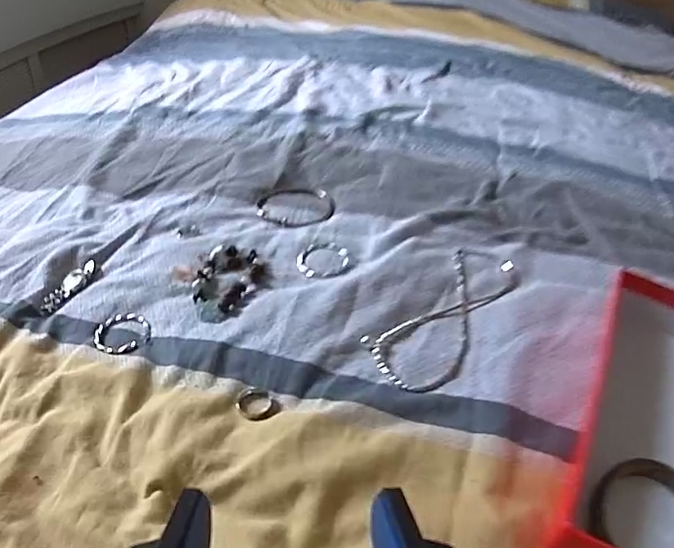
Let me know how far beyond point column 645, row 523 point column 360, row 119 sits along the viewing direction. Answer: 17.0 inches
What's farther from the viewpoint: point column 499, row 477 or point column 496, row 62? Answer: point column 496, row 62
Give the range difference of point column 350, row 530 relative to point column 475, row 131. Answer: -16.8 inches
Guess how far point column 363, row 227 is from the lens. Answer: 16.8 inches
